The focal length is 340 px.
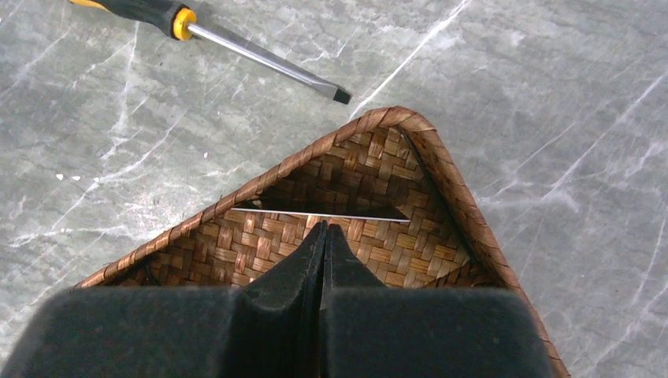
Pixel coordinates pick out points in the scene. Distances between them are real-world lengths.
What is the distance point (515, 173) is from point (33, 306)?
33.1cm

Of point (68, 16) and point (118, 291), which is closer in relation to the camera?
point (118, 291)

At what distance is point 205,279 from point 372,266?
0.358ft

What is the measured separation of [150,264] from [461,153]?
0.209 meters

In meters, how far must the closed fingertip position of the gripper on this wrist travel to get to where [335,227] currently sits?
0.015

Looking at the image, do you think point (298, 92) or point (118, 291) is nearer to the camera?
point (118, 291)

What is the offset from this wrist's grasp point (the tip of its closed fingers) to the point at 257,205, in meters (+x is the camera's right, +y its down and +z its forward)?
(-0.042, -0.008, 0.049)

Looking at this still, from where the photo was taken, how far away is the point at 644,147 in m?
0.201

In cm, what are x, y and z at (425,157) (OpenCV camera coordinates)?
(4.2, -1.5, 17.0)

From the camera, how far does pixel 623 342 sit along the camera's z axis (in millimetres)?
220

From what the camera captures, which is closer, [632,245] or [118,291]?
[118,291]

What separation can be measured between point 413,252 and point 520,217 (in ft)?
0.226

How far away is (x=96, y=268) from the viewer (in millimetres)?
226

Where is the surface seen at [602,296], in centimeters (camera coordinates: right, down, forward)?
(16.7, 7.0, 21.6)

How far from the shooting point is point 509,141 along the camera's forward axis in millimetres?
204

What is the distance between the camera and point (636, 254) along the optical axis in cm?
21.1

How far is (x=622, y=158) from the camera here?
20.3 cm

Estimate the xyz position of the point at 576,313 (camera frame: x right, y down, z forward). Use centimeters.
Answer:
(15.2, 8.1, 21.8)

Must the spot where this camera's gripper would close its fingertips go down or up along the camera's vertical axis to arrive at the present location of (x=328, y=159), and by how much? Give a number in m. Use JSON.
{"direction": "up", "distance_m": 0.035}

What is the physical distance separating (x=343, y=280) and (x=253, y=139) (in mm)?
148

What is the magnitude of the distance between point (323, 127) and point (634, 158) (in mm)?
187

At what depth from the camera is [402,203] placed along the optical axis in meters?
0.209

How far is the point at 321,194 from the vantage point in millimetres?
211

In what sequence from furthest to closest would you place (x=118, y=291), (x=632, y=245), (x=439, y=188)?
(x=632, y=245) → (x=439, y=188) → (x=118, y=291)

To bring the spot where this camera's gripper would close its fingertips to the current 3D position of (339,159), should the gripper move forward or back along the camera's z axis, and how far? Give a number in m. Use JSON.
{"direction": "forward", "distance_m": 0.057}

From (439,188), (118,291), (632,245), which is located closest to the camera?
(118,291)

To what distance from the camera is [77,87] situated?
209 millimetres
